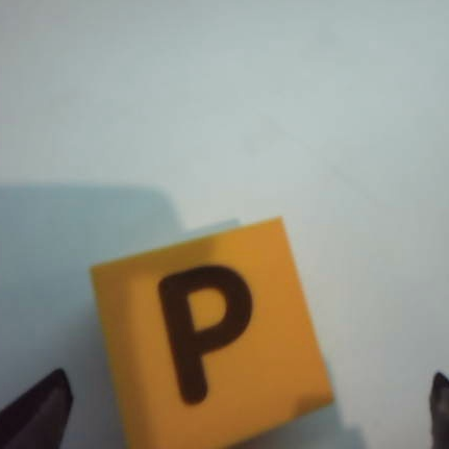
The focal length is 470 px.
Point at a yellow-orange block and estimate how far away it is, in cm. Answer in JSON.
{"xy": [214, 335], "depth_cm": 11.6}
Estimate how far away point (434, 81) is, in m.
0.210
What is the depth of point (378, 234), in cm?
18.7
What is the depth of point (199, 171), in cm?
17.6
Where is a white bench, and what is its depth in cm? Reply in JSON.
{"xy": [421, 105], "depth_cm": 20.5}
